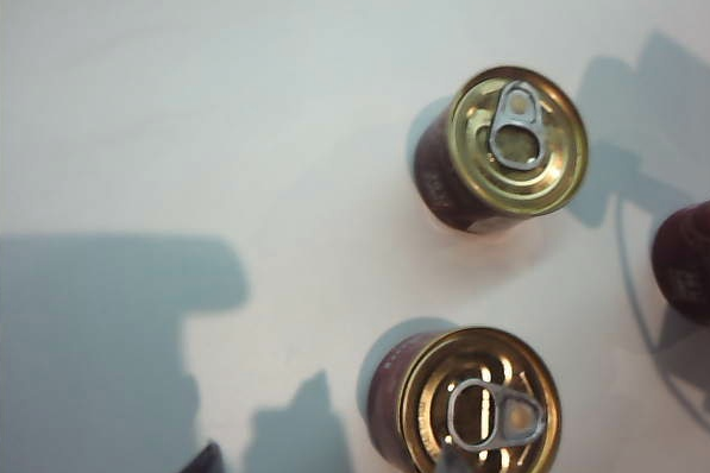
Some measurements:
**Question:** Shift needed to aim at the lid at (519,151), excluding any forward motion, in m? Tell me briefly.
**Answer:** Shift 0.055 m to the right and 0.018 m up.

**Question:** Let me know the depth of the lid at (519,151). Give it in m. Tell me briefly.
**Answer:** It's 0.187 m away.

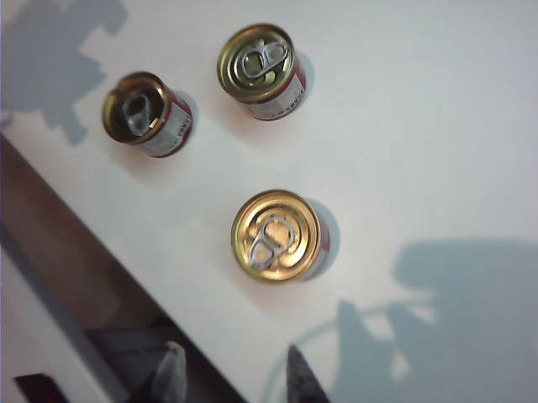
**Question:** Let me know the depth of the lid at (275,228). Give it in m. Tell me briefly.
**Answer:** It's 0.227 m away.

